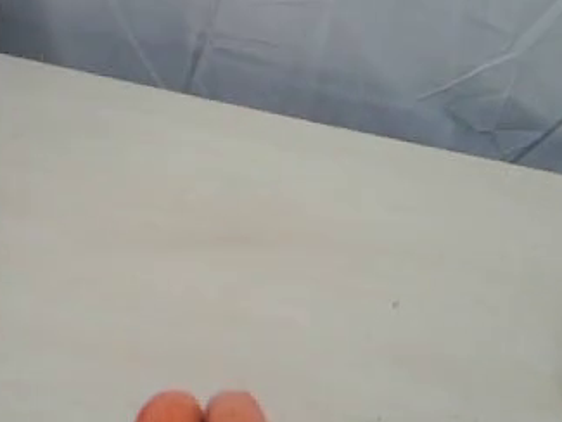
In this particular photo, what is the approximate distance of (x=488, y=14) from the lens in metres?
0.698

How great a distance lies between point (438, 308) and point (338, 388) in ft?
0.343

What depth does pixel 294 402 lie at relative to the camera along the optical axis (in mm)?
400

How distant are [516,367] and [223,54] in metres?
0.385

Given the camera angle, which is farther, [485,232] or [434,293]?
[485,232]

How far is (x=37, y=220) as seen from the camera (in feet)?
1.586

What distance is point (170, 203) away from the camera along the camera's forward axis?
533 millimetres

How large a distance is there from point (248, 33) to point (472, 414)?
1.329 ft

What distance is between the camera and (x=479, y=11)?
2.288 ft

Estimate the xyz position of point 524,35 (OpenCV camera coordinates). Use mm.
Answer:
(190, -138, 704)

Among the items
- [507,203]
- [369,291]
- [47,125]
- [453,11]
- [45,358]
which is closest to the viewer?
[45,358]

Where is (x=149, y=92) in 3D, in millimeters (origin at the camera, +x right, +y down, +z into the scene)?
(-104, -94, 672)

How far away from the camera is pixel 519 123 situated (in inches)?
29.09

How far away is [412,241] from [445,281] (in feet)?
0.138

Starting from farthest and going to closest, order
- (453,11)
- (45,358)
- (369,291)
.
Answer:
(453,11)
(369,291)
(45,358)

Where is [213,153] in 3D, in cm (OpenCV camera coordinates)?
(-4.8, -4.1, 60.4)

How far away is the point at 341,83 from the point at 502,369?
0.340 m

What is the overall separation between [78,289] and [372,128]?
1.252ft

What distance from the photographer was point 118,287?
445 mm

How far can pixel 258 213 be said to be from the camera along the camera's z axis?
1.785 feet

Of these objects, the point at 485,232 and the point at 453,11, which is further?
the point at 453,11

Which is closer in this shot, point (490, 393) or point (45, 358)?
point (45, 358)

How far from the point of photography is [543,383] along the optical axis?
0.459 m
